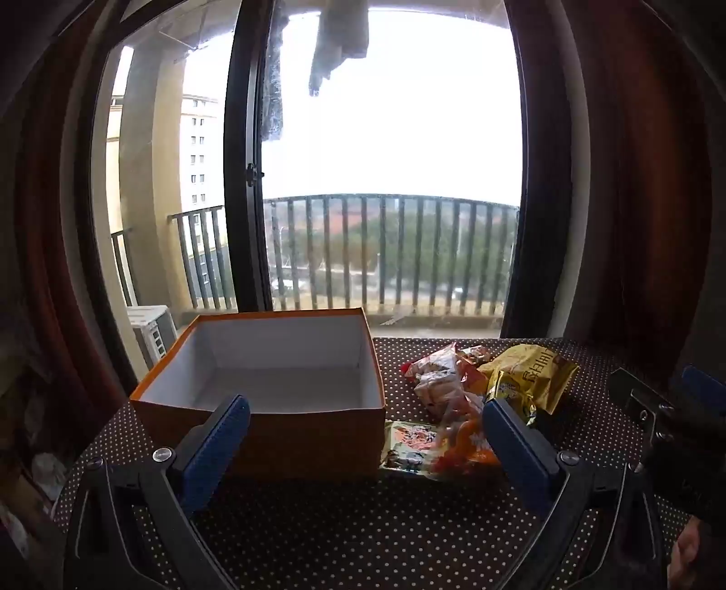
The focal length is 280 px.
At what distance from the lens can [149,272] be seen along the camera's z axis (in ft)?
6.12

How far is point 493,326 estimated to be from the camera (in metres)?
0.80

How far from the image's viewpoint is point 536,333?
71.2cm

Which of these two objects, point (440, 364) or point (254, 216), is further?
point (254, 216)

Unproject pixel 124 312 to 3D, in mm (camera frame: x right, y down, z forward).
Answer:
(-1117, -16, 942)

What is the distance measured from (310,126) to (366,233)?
321 mm

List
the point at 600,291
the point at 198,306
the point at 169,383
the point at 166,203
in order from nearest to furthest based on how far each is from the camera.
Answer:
the point at 169,383 → the point at 600,291 → the point at 166,203 → the point at 198,306

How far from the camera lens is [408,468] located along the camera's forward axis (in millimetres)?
283

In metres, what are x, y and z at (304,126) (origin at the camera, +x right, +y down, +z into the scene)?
(-0.151, -0.471, 0.569)

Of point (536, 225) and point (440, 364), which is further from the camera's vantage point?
point (536, 225)

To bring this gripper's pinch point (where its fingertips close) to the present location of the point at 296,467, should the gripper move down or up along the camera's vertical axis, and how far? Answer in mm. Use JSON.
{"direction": "down", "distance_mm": 133}

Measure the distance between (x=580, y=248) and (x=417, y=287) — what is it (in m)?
0.47

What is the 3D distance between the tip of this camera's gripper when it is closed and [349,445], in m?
0.16

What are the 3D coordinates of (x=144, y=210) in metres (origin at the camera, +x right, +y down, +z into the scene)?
(-1.811, -0.863, 1.644)

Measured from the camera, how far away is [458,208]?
0.66m

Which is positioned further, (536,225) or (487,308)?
(487,308)

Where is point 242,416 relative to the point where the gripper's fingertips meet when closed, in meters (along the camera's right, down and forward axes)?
(-0.047, 0.004, -0.034)

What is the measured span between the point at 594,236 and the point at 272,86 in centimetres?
89.5

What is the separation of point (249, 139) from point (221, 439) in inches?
27.98

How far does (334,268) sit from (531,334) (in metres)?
0.60

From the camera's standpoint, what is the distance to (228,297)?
2.27 meters

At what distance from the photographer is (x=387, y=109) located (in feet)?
1.79

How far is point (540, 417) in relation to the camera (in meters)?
0.36

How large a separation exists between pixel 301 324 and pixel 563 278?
0.68 meters

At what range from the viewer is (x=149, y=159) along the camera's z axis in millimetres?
1473

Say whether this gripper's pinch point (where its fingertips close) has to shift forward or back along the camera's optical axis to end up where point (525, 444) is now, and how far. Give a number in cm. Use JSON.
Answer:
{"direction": "back", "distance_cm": 6.1}

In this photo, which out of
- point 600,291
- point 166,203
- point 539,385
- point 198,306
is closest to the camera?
point 539,385
